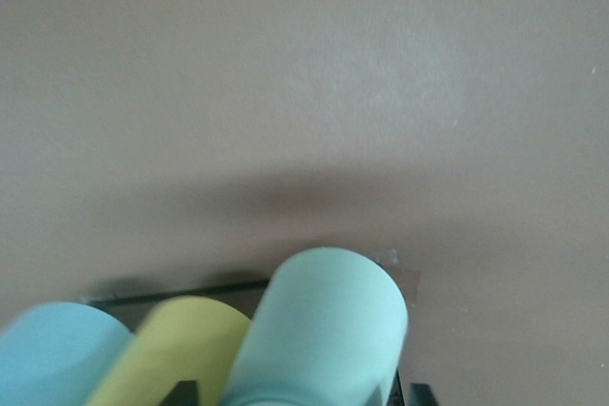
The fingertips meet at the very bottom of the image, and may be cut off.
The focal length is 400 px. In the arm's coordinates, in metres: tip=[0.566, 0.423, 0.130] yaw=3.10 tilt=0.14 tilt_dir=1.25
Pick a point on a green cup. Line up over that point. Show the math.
Green cup: pixel (311, 384)
Spot straight below the gripper: (307, 396)
Gap right in the picture: about 0.003 m
Gap up in the picture: about 0.017 m
Picture right, in the arm's axes = (cos(yaw), sin(yaw)) = (cos(3.10), sin(3.10)) = (-0.999, 0.042)
Picture up, in the arm's axes = (-sin(yaw), cos(yaw)) = (-0.042, -0.999)
Move = gap right * picture right + gap up * picture up = 0.003 * (-0.999, 0.042) + 0.017 * (-0.042, -0.999) = (-0.004, -0.017) m
Target = tip + move = (0.566, 0.423) + (-0.004, -0.017) = (0.562, 0.406) m
Length of the move = sqrt((-0.004)^2 + (-0.017)^2) = 0.017 m
Lined up already (within 0.02 m)? 0.017 < 0.02, so yes
